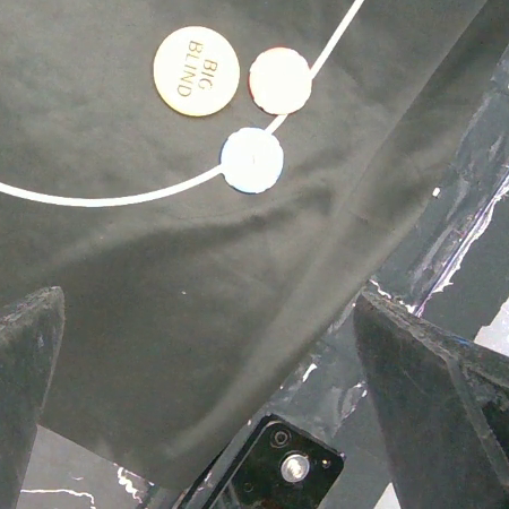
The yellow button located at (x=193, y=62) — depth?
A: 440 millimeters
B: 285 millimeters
B
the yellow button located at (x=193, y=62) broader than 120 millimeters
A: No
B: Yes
A
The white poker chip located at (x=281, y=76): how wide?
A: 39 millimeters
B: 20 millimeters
A
